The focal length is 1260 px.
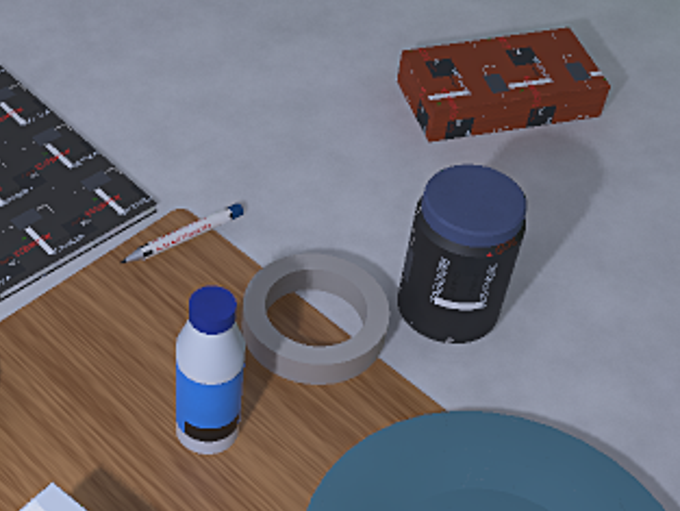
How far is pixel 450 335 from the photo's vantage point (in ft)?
3.132

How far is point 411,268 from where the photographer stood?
0.936m

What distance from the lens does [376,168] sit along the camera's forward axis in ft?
3.586

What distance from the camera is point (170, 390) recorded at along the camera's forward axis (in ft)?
2.981

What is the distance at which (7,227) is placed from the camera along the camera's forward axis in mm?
990

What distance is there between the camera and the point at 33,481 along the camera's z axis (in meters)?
0.843
